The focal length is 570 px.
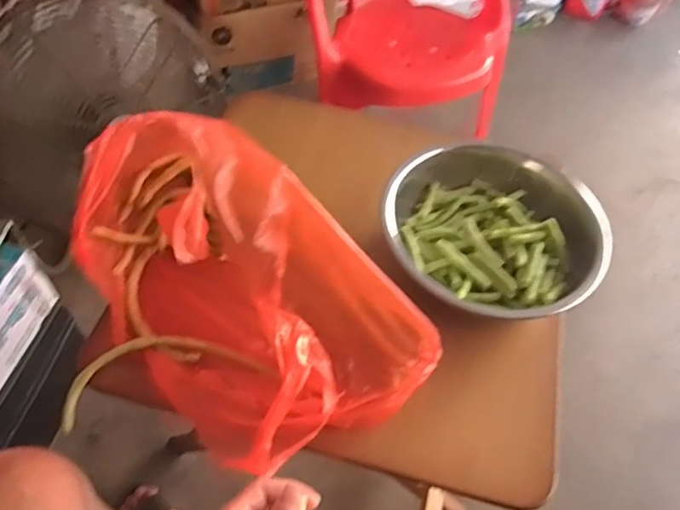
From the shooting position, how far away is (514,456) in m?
0.550

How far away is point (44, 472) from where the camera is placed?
47.8cm

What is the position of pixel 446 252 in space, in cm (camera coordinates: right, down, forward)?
(11.9, -0.2, 63.6)

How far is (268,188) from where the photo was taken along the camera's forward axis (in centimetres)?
49.4

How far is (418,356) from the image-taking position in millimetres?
530

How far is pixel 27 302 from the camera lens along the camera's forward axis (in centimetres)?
82.9

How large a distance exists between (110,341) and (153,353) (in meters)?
0.047

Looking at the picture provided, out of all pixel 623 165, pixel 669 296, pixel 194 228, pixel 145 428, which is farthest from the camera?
pixel 623 165

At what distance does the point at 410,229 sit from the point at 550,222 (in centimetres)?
15.6

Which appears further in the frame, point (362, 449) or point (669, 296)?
point (669, 296)

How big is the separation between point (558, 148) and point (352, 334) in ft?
3.978

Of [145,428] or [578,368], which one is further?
[578,368]

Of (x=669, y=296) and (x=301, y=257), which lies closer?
(x=301, y=257)

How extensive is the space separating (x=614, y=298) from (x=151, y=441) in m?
0.997

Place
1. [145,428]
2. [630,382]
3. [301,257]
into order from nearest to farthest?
[301,257] < [145,428] < [630,382]

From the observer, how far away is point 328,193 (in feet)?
2.417

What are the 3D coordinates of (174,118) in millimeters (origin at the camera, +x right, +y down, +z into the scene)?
(-136, -112, 468)

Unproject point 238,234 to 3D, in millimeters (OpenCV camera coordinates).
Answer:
(-86, -18, 481)

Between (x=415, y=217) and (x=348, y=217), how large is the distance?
0.294 ft

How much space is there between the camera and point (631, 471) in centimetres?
97.8

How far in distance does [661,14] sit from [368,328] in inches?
80.45

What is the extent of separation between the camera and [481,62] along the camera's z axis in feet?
4.151

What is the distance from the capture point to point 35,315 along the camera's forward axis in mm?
854
